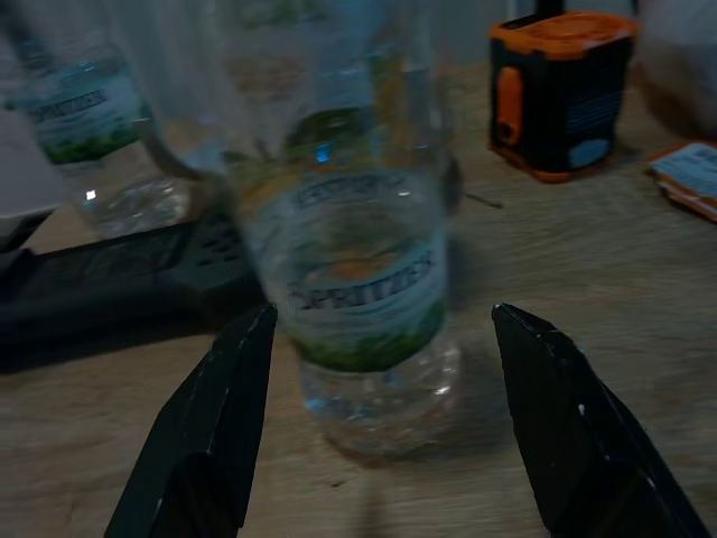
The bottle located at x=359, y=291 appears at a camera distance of 12.3 centimeters.
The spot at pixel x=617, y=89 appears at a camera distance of 27.1 centimeters.
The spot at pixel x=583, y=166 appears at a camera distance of 29.6 centimeters.
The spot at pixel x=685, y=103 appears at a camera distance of 30.4 centimeters.
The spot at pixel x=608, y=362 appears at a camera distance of 19.2 centimeters.
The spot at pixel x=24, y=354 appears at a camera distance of 25.8 centimeters.
